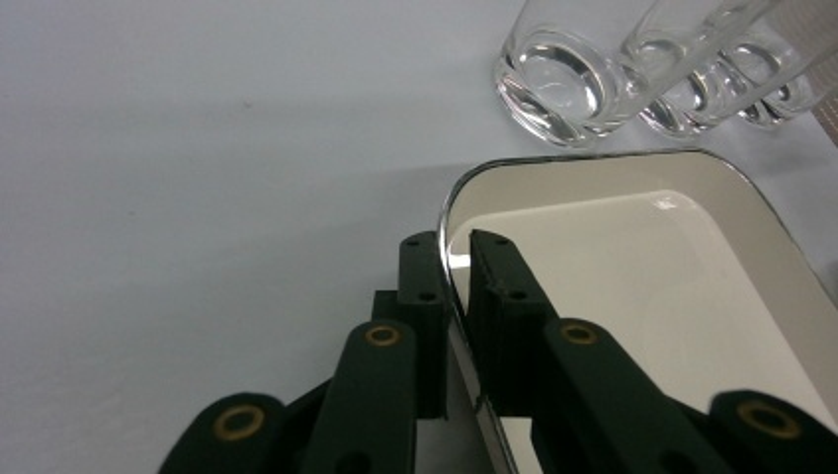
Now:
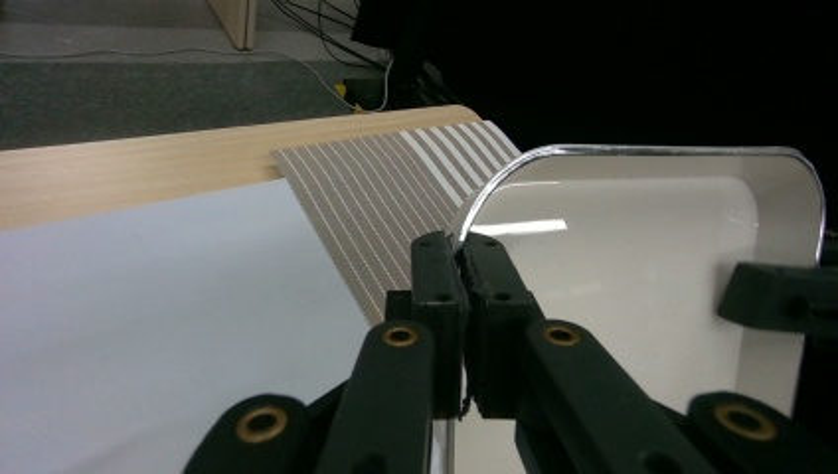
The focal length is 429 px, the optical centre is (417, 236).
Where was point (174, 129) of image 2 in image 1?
out of view
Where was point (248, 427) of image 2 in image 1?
on the gripper
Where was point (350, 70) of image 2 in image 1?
out of view
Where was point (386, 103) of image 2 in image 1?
out of view
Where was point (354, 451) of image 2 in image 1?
on the gripper
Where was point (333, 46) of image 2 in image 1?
out of view
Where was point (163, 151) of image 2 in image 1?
out of view
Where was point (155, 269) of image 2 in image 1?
out of view
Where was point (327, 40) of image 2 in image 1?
out of view
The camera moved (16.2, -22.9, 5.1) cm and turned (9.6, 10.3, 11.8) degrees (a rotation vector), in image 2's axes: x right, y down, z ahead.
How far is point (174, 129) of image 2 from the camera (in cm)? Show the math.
Match in image 1: out of view, so can't triangulate
Depth by eye ≈ 126.7 cm
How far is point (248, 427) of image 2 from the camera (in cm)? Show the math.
Match in image 1: it moves with the camera, so can't triangulate
Depth by eye ≈ 5.7 cm
